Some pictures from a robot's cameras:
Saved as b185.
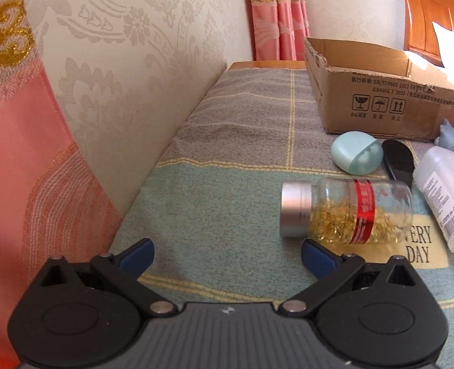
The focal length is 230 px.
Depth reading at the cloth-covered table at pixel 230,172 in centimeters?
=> 22.0 cm
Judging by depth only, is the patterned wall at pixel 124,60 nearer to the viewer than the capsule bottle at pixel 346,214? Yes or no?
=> no
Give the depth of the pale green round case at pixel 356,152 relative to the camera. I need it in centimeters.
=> 18.3 cm
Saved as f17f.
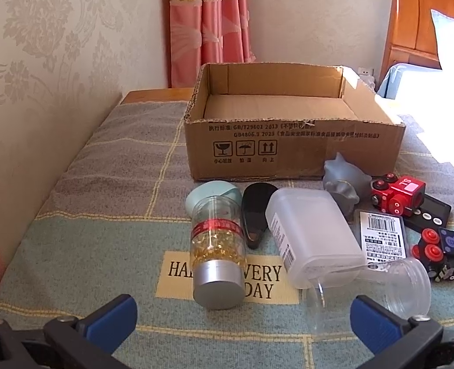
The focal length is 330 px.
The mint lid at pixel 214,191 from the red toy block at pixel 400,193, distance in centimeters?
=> 19.9 cm
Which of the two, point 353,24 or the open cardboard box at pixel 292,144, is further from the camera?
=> point 353,24
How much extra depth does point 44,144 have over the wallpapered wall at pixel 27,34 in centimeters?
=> 6.7 cm
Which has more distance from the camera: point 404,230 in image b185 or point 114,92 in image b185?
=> point 114,92 in image b185
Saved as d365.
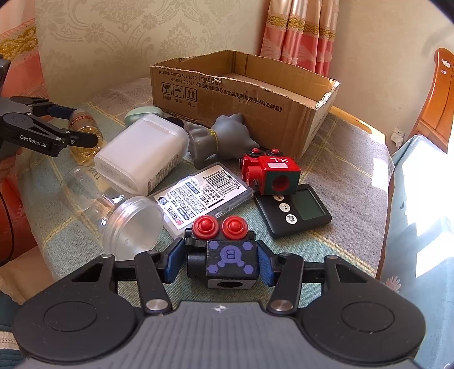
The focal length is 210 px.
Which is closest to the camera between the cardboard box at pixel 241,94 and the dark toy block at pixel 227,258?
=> the dark toy block
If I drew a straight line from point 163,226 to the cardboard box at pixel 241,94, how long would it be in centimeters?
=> 17.2 cm
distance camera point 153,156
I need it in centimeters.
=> 18.7 cm
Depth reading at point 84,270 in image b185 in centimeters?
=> 7.8 cm
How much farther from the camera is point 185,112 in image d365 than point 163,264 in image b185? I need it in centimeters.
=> 13.8 cm
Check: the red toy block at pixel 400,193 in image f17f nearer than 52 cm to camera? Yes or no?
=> yes
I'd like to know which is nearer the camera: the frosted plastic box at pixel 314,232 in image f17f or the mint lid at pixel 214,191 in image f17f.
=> the frosted plastic box
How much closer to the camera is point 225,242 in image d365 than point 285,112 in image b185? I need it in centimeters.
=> 15.9 cm
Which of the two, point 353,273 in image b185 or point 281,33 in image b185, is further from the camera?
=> point 281,33 in image b185
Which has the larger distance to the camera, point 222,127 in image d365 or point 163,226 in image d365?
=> point 222,127 in image d365
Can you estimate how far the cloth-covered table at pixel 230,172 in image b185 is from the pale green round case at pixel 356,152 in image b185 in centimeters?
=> 12.3 cm
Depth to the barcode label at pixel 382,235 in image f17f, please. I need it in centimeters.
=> 29.6 cm
